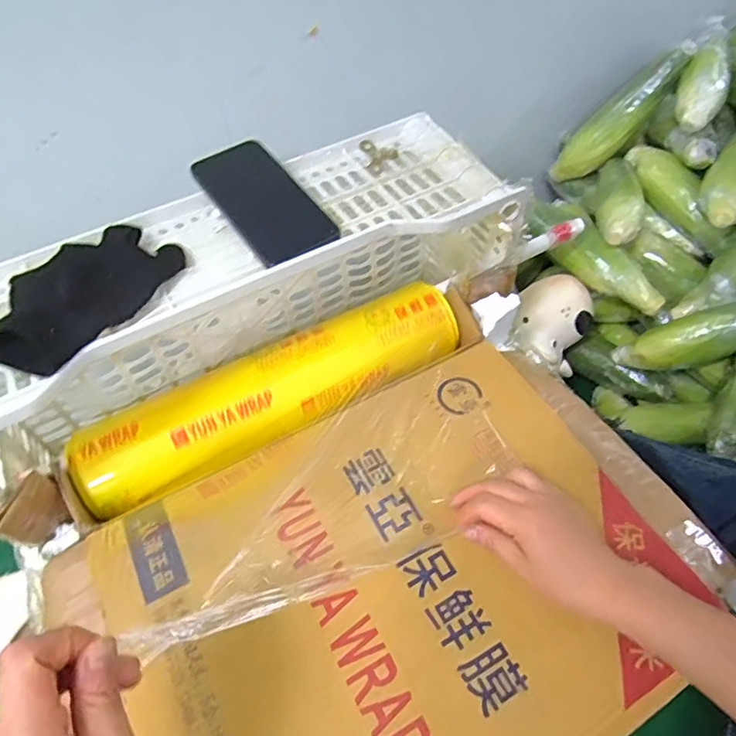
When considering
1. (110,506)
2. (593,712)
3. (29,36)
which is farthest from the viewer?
(29,36)

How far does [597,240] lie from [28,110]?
1142 mm

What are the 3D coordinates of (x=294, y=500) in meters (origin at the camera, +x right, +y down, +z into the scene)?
(-0.064, 0.117, 0.484)

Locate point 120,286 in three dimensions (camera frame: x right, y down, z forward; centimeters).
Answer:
(-19.6, -6.5, 43.6)

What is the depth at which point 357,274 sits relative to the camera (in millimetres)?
656

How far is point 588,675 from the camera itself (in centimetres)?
39.7

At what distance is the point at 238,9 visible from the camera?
1.071m

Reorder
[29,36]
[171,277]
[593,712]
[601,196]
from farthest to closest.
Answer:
[29,36]
[601,196]
[171,277]
[593,712]

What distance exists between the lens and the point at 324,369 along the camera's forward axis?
57.8 cm

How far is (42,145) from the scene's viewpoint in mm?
1147

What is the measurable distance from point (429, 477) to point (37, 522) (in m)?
0.348

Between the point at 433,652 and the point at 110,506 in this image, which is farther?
the point at 110,506

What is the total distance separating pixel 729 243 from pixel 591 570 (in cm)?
59.7

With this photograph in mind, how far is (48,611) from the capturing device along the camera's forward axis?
451 millimetres

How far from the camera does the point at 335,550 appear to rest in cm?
45.8

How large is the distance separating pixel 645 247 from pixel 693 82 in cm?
23.3

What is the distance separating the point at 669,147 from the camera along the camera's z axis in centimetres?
81.1

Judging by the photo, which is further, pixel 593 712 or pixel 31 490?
pixel 31 490

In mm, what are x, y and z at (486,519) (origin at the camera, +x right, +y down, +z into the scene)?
(92, 118, 427)

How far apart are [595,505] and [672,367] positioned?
368mm

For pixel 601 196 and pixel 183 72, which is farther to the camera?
pixel 183 72

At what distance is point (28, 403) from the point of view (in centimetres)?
38.3

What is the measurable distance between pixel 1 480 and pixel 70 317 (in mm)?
170
